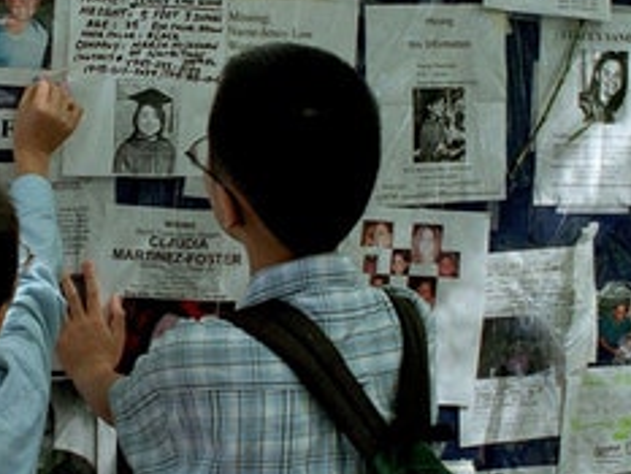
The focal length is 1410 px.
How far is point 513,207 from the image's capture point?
6.70 ft

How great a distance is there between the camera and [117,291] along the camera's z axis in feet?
5.91

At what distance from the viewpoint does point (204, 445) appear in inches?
55.5

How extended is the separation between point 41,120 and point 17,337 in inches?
13.0

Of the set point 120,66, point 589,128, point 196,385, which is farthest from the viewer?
point 589,128

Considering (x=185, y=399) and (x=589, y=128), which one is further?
(x=589, y=128)

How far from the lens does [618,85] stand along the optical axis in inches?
82.7

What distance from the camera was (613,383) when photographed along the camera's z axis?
7.01 ft

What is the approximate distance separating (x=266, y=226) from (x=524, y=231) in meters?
0.69

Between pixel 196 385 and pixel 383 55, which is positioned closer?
pixel 196 385

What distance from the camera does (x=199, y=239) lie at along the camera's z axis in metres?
1.84

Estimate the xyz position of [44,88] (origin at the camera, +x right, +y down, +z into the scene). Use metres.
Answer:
(-0.33, -0.18, 1.70)

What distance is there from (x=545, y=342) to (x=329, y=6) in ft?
1.90

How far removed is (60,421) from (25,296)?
33 centimetres

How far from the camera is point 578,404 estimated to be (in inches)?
83.4

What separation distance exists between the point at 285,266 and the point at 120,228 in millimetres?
421

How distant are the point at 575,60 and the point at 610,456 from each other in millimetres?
577

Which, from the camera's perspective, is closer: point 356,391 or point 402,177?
point 356,391

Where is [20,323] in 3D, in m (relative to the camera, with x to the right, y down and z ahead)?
(-0.31, 0.09, 1.49)

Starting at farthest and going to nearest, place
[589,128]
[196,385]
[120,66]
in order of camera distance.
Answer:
[589,128] > [120,66] > [196,385]

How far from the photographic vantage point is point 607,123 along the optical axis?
82.6 inches

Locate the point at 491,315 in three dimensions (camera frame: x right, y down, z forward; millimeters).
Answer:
(243, 111, 2039)

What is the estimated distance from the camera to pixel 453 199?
6.53ft
